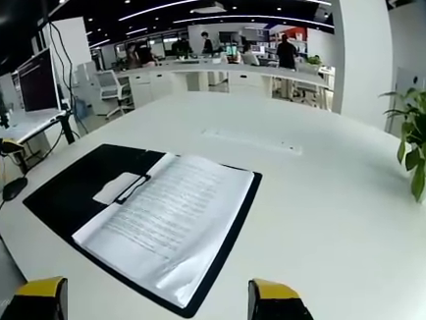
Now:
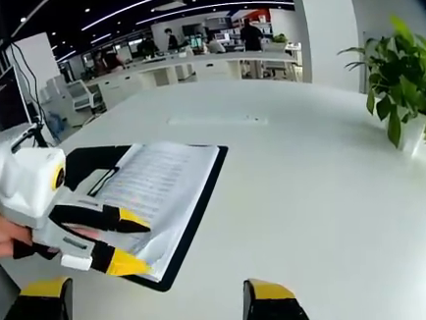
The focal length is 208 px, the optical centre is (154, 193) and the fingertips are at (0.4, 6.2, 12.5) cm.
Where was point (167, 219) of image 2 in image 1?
[199, 243]
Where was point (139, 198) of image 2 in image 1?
[171, 215]
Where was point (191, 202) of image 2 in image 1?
[224, 229]
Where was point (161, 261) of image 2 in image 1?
[189, 287]
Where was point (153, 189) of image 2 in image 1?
[186, 208]
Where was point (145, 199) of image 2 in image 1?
[177, 218]
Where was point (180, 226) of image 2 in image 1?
[210, 252]
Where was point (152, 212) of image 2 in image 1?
[183, 232]
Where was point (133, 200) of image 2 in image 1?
[164, 217]
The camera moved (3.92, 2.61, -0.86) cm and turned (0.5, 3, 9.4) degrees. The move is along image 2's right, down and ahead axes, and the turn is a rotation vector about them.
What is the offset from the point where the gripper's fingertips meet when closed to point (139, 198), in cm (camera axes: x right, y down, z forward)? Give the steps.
In image 1: (171, 215)
Lens distortion: small
With the camera's turn undone = (171, 215) rotated by (-0.5, -3, -9.4) degrees = (164, 215)
Parallax in x = 164 - 139 = 25 px
Pixels from centre = 164 - 154 = 10 px
Depth = (focal length * move right - pixels from centre * move ahead) / parallax = (208 * 3.92 - 10 * (-0.86)) / 25 = (815.36 - (-8.6)) / 25 = 823.96 / 25 = 33.0 cm
Right of the camera = (x - centre x) * depth / focal length = (139 - 154) * 33.0 / 208 = -2.4 cm
Down from the camera = (y - centre y) * depth / focal length = (198 - 193) * 33.0 / 208 = 0.8 cm
Offset = (right, down, depth) - fingertips = (-2.4, 0.8, 33.0) - (0.4, 6.2, 12.5) = (-2.8, -5.4, 20.5) cm
Between the fingers? no
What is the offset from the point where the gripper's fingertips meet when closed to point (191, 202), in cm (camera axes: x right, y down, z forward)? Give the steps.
In image 1: (224, 229)
Lens distortion: too large to triangulate
Estimated depth ≈ 30.3 cm
Right of the camera = (x - centre x) * depth / focal length = (191 - 154) * 30.3 / 208 = 5.4 cm
Down from the camera = (y - centre y) * depth / focal length = (202 - 193) * 30.3 / 208 = 1.3 cm
Offset = (right, down, depth) - fingertips = (5.4, 1.3, 30.3) - (0.4, 6.2, 12.5) = (5.0, -4.9, 17.8) cm
Between the fingers? no
